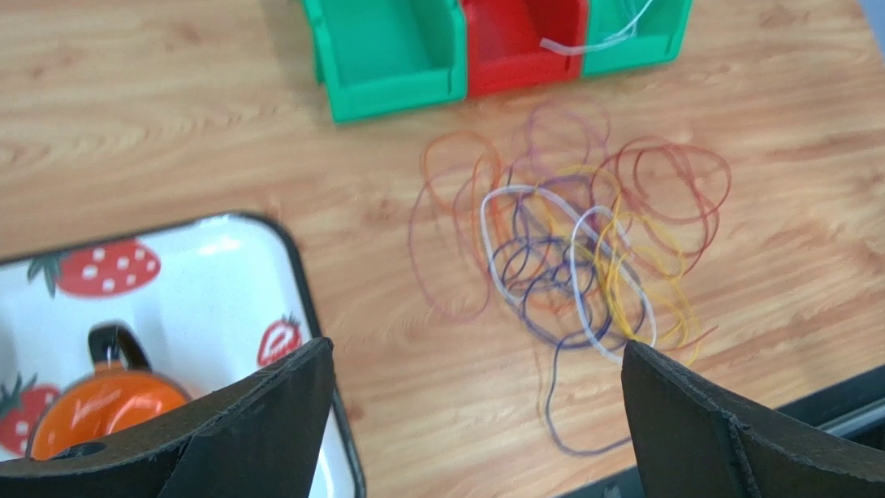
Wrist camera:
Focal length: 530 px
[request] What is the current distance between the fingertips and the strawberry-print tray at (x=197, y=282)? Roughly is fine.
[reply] 0.33 m
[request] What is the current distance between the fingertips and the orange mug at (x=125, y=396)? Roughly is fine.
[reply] 0.27 m
